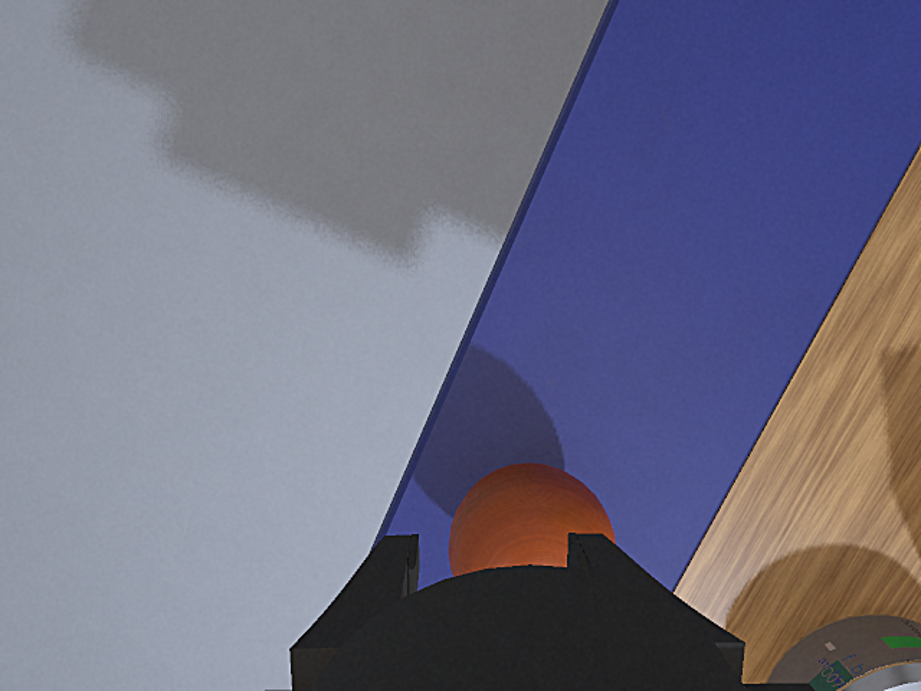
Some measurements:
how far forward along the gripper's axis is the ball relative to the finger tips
1.5 in
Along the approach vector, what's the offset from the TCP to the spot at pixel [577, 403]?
3.4 in
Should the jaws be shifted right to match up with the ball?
yes
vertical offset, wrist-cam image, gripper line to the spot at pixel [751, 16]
up by 5.9 in
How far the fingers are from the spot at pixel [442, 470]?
3.6 in
